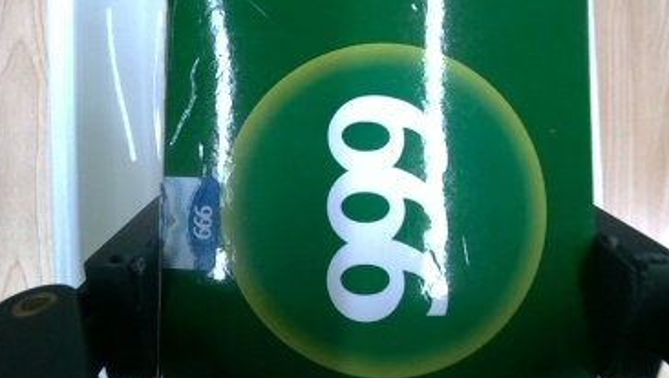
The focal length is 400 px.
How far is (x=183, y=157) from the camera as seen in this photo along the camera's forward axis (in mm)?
58

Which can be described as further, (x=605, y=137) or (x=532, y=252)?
(x=605, y=137)

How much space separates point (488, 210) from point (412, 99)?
20mm

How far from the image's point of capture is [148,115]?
0.24 m

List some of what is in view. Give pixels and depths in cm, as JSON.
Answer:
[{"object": "green box", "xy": [382, 192], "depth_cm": 5.9}]

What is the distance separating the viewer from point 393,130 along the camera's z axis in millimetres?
59

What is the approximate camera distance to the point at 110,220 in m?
0.23

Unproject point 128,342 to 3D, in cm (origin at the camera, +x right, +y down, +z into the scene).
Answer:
(-3.3, 2.5, 6.3)

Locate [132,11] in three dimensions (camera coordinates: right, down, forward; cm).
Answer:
(-12.2, -10.8, 23.6)

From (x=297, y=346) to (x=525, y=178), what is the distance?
43 mm

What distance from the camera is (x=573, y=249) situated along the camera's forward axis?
0.204 feet

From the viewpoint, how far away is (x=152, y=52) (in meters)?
0.24

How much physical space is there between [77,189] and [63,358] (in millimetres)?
215

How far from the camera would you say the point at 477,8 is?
2.37 inches

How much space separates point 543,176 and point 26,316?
0.264 ft

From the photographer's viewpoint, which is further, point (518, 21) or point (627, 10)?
point (627, 10)

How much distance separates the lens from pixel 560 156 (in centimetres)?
6.2

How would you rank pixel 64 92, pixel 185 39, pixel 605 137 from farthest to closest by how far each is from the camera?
pixel 605 137 > pixel 64 92 > pixel 185 39
